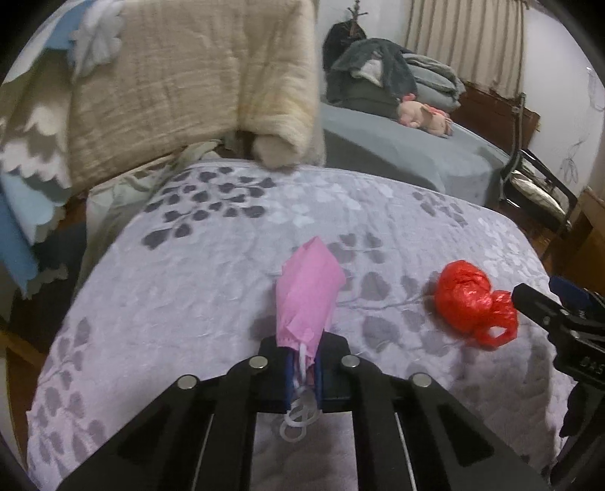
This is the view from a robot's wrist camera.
How much is the distance from pixel (371, 294) to pixel (188, 291)? Give it in centimetres.
13.7 cm

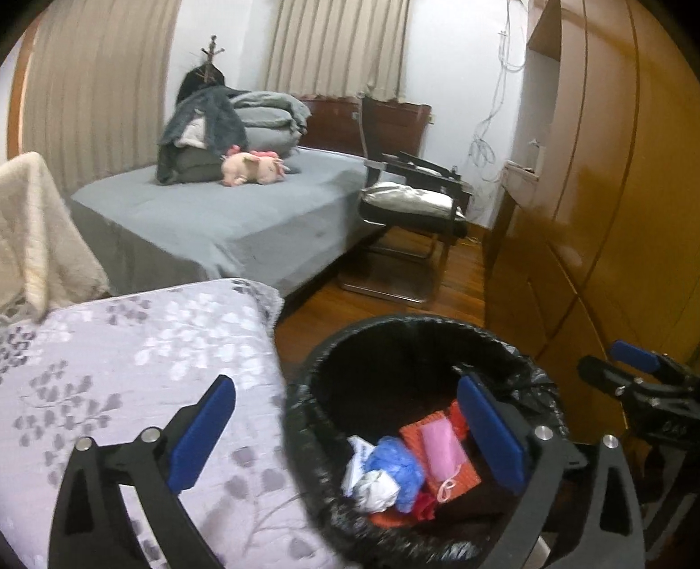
How much is the distance from pixel (252, 466) to pixel (501, 130)? Give it in centimetres.
252.9 cm

